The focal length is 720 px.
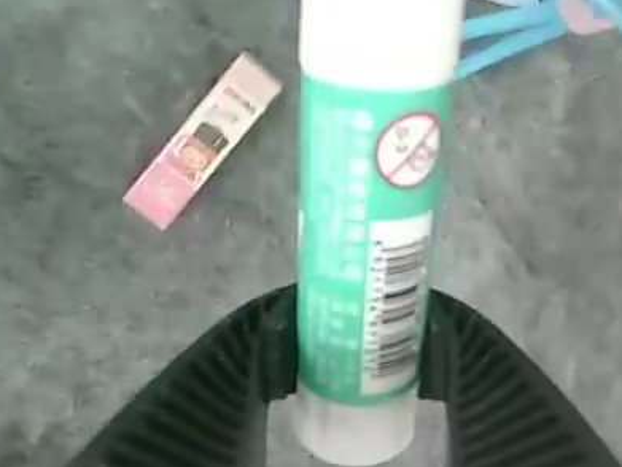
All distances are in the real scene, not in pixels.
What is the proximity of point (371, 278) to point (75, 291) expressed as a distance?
0.173 metres

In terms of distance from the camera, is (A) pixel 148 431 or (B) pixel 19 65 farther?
(B) pixel 19 65

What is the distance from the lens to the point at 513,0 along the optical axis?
223 mm

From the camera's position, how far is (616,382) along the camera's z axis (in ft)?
0.838

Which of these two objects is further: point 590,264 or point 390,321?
point 590,264

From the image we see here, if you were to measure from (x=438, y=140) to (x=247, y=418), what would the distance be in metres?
0.046

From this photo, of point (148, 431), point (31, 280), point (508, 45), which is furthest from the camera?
point (31, 280)

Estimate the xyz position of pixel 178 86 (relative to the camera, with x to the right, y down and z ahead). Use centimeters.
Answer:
(-4.2, -4.8, 23.7)

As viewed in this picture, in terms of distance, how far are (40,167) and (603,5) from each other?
0.627 ft

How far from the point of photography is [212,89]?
0.728ft

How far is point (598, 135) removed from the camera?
0.233 metres

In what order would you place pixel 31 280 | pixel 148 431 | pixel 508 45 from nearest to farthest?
pixel 148 431, pixel 508 45, pixel 31 280

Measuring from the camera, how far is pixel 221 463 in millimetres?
91

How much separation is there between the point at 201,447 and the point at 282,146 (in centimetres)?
15.6

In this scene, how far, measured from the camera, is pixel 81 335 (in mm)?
260

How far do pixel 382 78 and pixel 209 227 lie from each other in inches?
6.41

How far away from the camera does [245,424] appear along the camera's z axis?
99mm

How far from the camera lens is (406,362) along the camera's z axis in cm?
11.6

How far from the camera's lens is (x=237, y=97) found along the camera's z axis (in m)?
0.222

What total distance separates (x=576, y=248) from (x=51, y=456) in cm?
19.9

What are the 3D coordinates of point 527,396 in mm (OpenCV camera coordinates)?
(30, 23, 99)

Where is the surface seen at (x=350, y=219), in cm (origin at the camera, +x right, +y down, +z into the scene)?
(0.6, -0.2, 10.4)

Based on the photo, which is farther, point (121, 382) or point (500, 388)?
point (121, 382)
